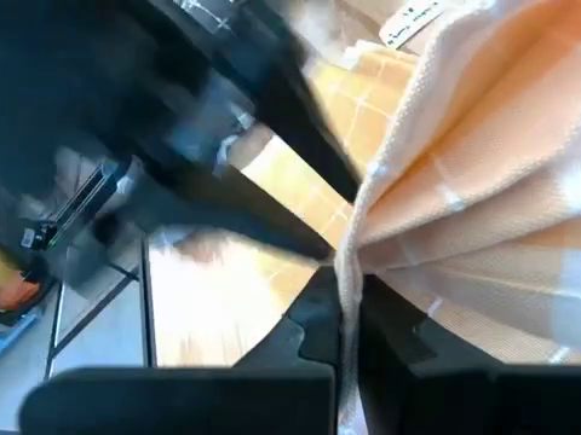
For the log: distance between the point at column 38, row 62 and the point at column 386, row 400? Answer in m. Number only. 0.107
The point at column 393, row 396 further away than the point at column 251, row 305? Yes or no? No
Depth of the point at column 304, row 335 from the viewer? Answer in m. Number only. 0.065
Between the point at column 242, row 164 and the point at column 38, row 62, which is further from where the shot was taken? point at column 242, row 164
